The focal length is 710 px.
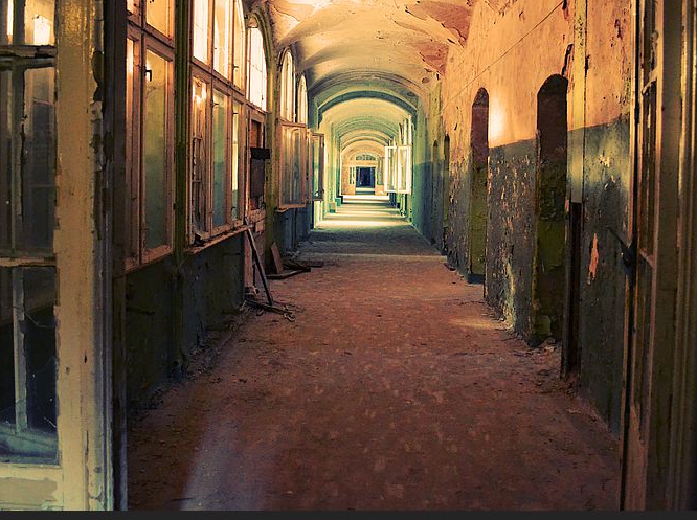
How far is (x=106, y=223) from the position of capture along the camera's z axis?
230cm

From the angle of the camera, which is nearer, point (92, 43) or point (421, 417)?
point (92, 43)

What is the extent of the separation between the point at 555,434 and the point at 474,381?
3.66ft

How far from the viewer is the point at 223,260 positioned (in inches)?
276

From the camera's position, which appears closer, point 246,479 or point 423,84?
point 246,479

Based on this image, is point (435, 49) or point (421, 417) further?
point (435, 49)

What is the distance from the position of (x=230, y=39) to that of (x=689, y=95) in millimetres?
5457

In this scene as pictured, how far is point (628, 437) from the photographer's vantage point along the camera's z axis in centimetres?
258

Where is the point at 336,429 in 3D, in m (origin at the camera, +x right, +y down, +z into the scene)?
(-0.07, 0.99, 4.17)

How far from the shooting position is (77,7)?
7.31 feet

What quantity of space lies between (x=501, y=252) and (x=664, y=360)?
5404mm

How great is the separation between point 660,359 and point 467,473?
153cm

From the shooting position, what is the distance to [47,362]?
95.0 inches

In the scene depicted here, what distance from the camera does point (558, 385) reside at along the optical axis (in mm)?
5119

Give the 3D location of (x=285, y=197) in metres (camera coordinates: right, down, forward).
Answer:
(-0.97, -0.96, 10.84)

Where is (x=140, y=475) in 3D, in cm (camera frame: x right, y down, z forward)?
(-100, 104, 347)

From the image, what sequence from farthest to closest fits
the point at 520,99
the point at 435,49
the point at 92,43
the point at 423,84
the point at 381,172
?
the point at 381,172
the point at 423,84
the point at 435,49
the point at 520,99
the point at 92,43

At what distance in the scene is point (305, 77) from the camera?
48.1 ft

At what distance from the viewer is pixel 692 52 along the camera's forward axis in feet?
7.04

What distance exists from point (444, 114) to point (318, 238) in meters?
5.07

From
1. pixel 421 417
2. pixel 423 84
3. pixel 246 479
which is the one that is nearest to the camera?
pixel 246 479

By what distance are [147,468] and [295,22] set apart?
7.65 meters

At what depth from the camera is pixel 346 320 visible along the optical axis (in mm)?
7341
